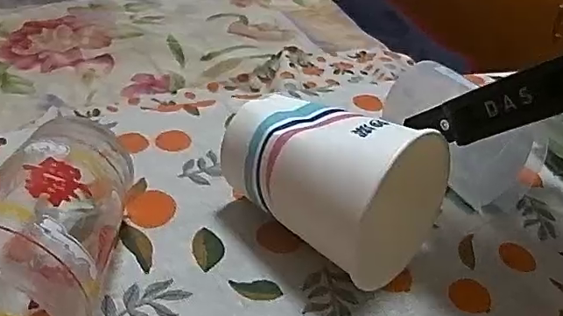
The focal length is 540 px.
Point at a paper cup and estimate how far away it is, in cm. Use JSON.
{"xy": [358, 186], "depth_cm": 18.9}
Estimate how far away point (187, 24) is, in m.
1.189
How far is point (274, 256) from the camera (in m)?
0.239
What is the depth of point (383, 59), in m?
1.043
